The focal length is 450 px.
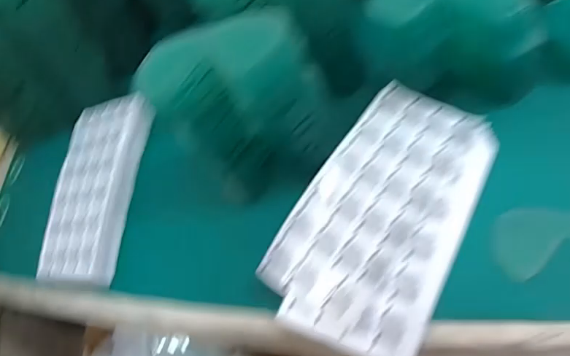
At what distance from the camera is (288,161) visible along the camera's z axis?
488mm

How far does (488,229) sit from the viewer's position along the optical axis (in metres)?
0.412

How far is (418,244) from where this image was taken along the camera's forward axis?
410 millimetres

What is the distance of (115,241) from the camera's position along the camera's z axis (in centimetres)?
59.4

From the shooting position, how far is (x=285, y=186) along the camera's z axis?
508mm

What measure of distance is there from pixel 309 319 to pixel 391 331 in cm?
8.1

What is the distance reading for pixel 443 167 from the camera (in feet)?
1.429

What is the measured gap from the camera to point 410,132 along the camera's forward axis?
0.477m

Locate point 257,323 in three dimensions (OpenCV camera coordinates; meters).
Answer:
(-0.034, 0.145, 0.449)

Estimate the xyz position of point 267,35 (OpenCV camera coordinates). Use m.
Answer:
(-0.021, -0.119, 0.373)

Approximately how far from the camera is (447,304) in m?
0.397

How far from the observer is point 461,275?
40.3 centimetres

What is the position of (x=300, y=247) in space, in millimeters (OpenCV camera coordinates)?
(15, 69, 450)
